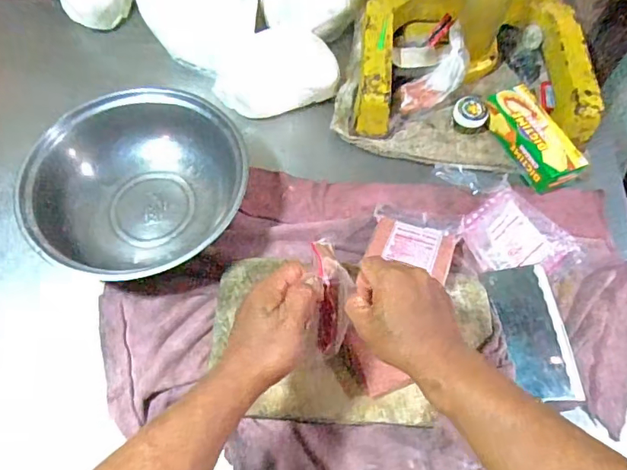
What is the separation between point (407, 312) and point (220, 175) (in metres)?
0.363

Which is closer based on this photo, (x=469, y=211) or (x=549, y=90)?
(x=469, y=211)

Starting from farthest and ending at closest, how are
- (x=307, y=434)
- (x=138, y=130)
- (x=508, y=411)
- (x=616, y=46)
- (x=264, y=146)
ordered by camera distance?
(x=616, y=46) > (x=264, y=146) > (x=138, y=130) > (x=307, y=434) > (x=508, y=411)

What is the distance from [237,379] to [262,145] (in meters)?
0.433

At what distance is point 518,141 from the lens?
71.6cm

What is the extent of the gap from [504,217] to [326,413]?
0.350 meters

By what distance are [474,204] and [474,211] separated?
2.1 centimetres

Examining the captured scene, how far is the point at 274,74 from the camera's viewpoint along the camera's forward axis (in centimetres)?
76.6

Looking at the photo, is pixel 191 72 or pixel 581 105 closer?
pixel 581 105

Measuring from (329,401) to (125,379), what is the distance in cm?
24.4

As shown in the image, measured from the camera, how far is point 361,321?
0.446 metres

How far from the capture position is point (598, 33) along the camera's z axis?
1.019 meters

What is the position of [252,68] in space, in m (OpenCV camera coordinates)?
(-0.097, -0.265, 0.779)

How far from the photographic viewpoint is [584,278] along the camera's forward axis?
659mm

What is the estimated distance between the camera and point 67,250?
24.99 inches

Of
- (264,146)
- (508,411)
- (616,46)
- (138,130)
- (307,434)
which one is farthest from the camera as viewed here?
(616,46)

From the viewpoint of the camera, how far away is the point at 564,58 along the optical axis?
73.4 cm

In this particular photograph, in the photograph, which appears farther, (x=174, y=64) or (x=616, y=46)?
(x=616, y=46)

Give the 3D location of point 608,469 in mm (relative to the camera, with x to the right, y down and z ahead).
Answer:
(196, 156, 330)

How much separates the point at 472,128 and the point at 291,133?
0.272 m

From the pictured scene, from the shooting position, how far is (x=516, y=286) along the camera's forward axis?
25.77 inches

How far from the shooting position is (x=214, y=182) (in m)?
0.681

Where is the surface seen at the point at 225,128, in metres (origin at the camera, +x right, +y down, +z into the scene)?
(-0.116, -0.141, 0.647)
